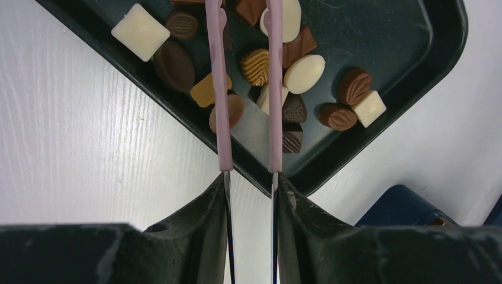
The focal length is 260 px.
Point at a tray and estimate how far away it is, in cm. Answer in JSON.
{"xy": [398, 38], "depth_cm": 23.9}
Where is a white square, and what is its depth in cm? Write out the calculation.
Location: (138, 31)
Endpoints: (128, 47), (153, 18)
Size in the image = sqrt((153 - 128)^2 + (47 - 18)^2) = 38 px
Physical size ≈ 2.6 cm
Distance = focal length * physical size / size in the image = 260 * 2.6 / 38 = 17.8 cm
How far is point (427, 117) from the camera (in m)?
0.290
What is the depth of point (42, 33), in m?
0.170
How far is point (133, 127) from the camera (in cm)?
21.0
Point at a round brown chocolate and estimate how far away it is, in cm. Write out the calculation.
Location: (337, 116)
Endpoints: (322, 110), (355, 123)
Size in the image = sqrt((355 - 322)^2 + (123 - 110)^2) = 35 px
Physical size ≈ 3.5 cm
Distance = focal length * physical size / size in the image = 260 * 3.5 / 35 = 26.0 cm
